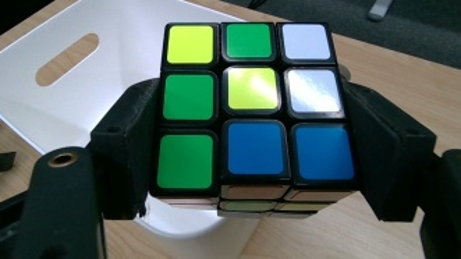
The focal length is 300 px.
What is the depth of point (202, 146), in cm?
8.4
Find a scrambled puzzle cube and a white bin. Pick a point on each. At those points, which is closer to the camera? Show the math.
Scrambled puzzle cube: pixel (254, 109), depth ≈ 8.9 cm
White bin: pixel (13, 56), depth ≈ 28.2 cm
Compare the depths: 8.9 < 28.2
Closer: scrambled puzzle cube
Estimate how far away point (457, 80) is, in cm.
39.4
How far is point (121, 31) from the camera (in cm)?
36.7
